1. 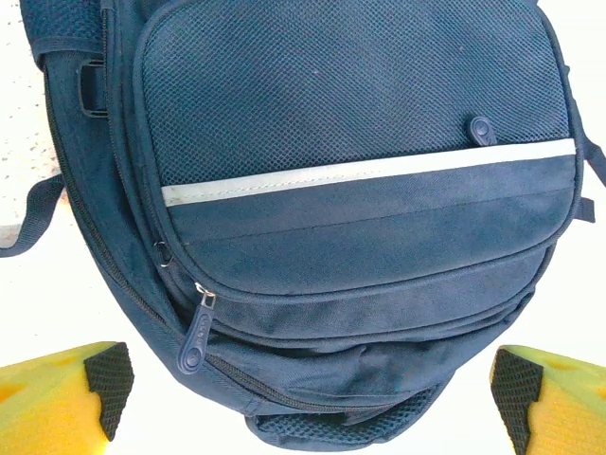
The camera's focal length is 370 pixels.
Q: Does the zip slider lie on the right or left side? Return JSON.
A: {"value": "left"}
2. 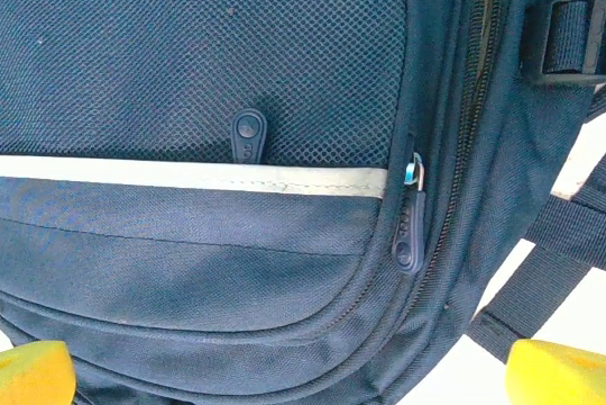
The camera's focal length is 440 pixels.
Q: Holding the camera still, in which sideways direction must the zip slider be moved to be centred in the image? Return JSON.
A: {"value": "left"}
